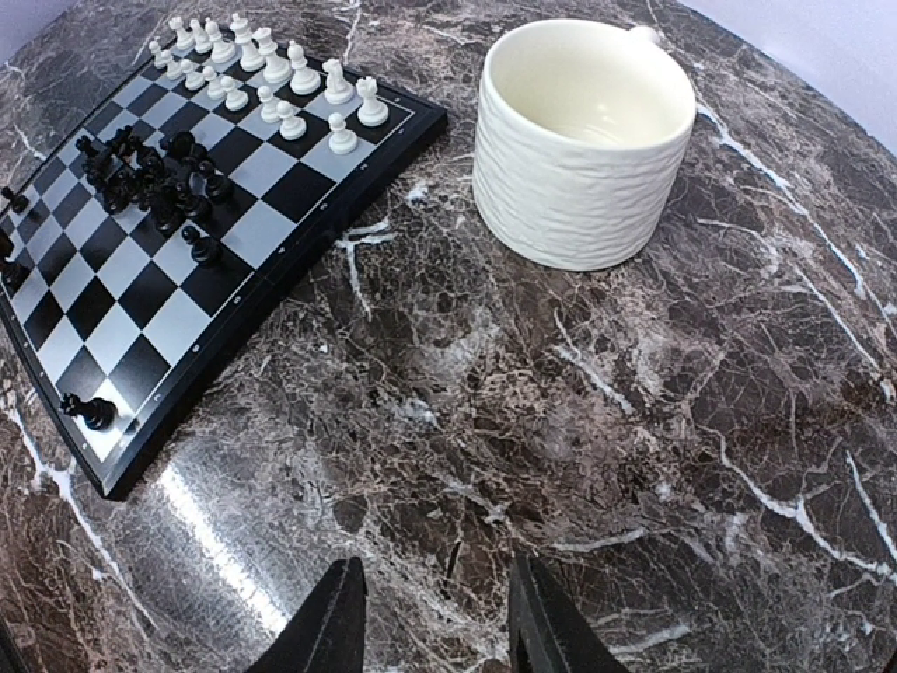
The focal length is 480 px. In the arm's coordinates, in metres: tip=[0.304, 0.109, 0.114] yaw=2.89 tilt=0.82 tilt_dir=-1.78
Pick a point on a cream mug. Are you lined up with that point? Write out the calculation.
Cream mug: at (583, 125)
Spot straight below the gripper: (451, 549)
Offset right in the image ≈ 0.073 m
Offset up in the image ≈ 0.196 m
Image right, in the arm's axes = (cos(yaw), sin(yaw)) = (cos(2.89), sin(2.89)) = (-0.969, 0.249)
Image up, in the arm's axes = (-sin(yaw), cos(yaw)) = (-0.249, -0.969)
Move = offset right * image right + offset up * image up = 0.073 * (-0.969, 0.249) + 0.196 * (-0.249, -0.969) = (-0.120, -0.172) m
Target = tip + move = (0.304, 0.109) + (-0.120, -0.172) = (0.184, -0.063) m
Length of the move = sqrt((-0.120)^2 + (-0.172)^2) = 0.210 m
Lined up (within 0.02 m)? 0.210 >= 0.02, so no
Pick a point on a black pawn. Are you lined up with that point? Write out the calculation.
Black pawn: at (206, 248)
Spot straight below the gripper: (451, 549)
Offset right in the image ≈ -0.124 m
Offset up in the image ≈ 0.141 m
Image right, in the arm's axes = (cos(yaw), sin(yaw)) = (cos(2.89), sin(2.89)) = (-0.969, 0.249)
Image up, in the arm's axes = (-sin(yaw), cos(yaw)) = (-0.249, -0.969)
Move = offset right * image right + offset up * image up = -0.124 * (-0.969, 0.249) + 0.141 * (-0.249, -0.969) = (0.085, -0.168) m
Target = tip + move = (0.304, 0.109) + (0.085, -0.168) = (0.389, -0.059) m
Length of the move = sqrt(0.085^2 + (-0.168)^2) = 0.188 m
Lined up (within 0.02 m)? 0.188 >= 0.02, so no
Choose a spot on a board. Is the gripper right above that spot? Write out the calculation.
Board: at (117, 318)
Spot straight below the gripper: (451, 549)
Offset right in the image ≈ -0.182 m
Offset up in the image ≈ 0.107 m
Image right, in the arm's axes = (cos(yaw), sin(yaw)) = (cos(2.89), sin(2.89)) = (-0.969, 0.249)
Image up, in the arm's axes = (-sin(yaw), cos(yaw)) = (-0.249, -0.969)
Move = offset right * image right + offset up * image up = -0.182 * (-0.969, 0.249) + 0.107 * (-0.249, -0.969) = (0.150, -0.149) m
Target = tip + move = (0.304, 0.109) + (0.150, -0.149) = (0.454, -0.040) m
Length of the move = sqrt(0.150^2 + (-0.149)^2) = 0.211 m
Lined up (within 0.02 m)? 0.211 >= 0.02, so no
